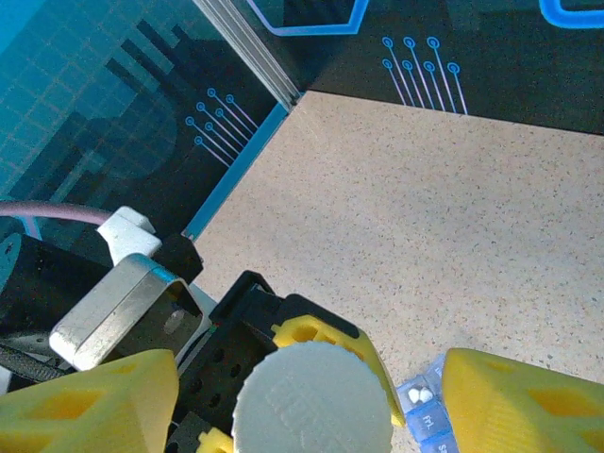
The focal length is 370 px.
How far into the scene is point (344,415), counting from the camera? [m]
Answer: 0.092 m.
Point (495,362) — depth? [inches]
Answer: 3.2 in.
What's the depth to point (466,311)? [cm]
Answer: 41.1 cm.
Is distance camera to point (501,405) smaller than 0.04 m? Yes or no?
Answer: No.
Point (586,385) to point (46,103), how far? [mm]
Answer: 726 mm.
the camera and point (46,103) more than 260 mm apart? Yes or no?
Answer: Yes.
